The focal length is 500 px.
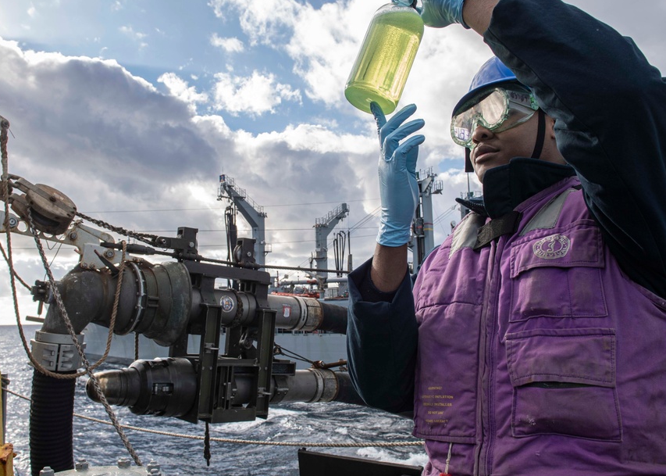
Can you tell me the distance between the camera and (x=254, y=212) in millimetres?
36006

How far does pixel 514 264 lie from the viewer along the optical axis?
1521 mm

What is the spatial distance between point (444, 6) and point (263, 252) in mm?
34087

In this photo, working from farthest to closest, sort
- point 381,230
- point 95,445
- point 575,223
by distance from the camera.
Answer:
point 95,445
point 381,230
point 575,223

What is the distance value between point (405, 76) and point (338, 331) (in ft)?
15.4

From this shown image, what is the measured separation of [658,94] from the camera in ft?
3.79

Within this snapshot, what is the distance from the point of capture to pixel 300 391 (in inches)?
220

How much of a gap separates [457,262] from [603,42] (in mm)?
832

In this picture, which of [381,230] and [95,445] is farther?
[95,445]

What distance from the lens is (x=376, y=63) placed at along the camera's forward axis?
244 cm

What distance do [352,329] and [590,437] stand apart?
83 cm

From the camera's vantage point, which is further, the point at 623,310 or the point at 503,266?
the point at 503,266

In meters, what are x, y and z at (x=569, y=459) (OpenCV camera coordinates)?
(0.59, 0.55, 1.25)

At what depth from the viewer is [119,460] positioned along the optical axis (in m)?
3.05

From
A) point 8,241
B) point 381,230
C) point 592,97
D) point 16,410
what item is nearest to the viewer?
point 592,97

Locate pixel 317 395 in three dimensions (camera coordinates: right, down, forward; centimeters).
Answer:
(-17, 175, 561)

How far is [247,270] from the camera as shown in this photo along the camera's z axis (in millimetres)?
5696

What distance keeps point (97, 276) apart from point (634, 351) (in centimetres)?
440

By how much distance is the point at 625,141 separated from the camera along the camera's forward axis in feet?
3.81

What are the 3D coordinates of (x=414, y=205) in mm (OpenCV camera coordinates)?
(302, -121, 1849)

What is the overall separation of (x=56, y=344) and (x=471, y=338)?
3.94 metres

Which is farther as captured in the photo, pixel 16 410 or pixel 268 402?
pixel 16 410

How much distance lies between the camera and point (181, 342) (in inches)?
200
